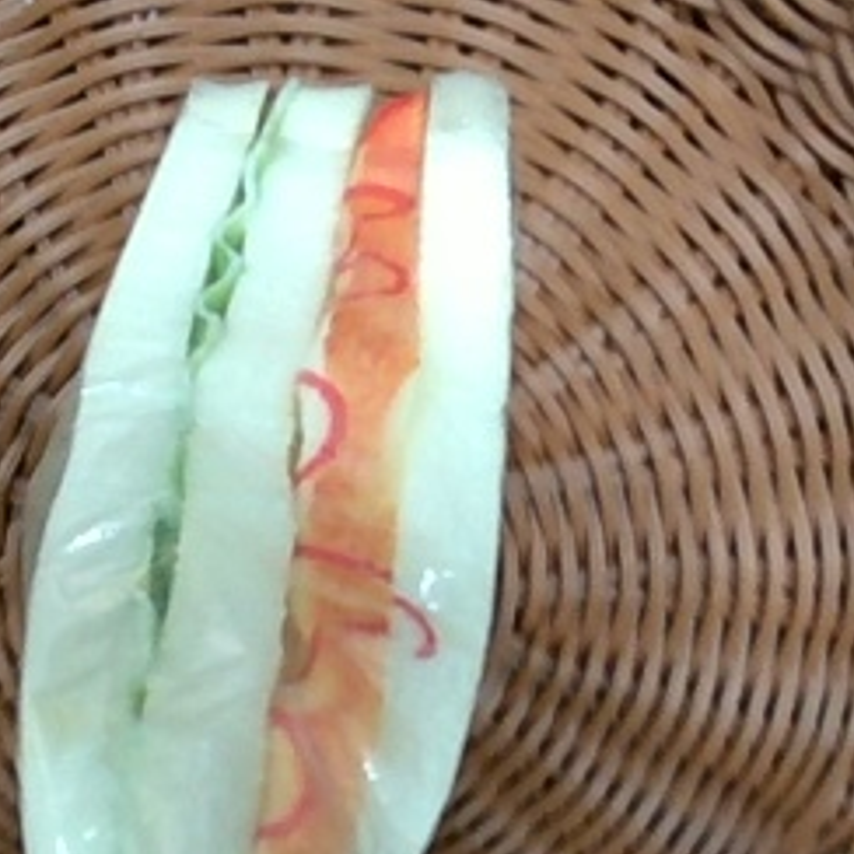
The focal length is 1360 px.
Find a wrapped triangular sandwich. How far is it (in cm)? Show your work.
Location: (274, 642)
Edge pixels: (23, 674), (468, 730)
Size in pixels = √((468 − 23)² + (730 − 674)²) = 449 px
Real size ≈ 4.7 cm
Depth = focal length × real size ÷ size in pixels = 1360 × 4.7 ÷ 449 = 14.2 cm
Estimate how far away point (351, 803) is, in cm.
13.8
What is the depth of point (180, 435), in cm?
15.3
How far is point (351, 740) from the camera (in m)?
0.140
